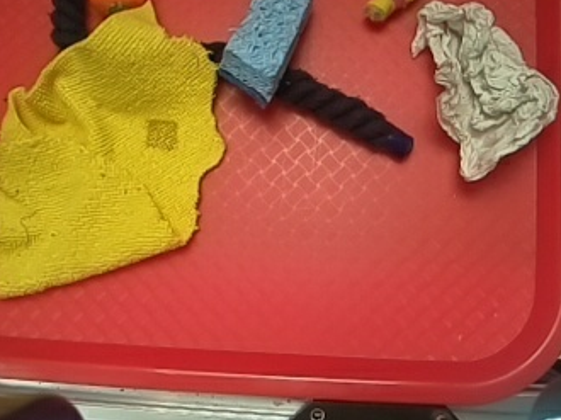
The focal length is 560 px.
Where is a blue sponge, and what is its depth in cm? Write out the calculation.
Pixel: (267, 33)
Edge pixels: (241, 22), (294, 45)
Apparent span = √((294 - 241)² + (45 - 22)²) = 58 px
Physical span ≈ 2.7 cm
Depth = focal length · physical span / apparent span = 560 · 2.7 / 58 = 26.1 cm
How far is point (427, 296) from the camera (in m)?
0.281
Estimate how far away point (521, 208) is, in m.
0.283
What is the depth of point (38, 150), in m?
0.280
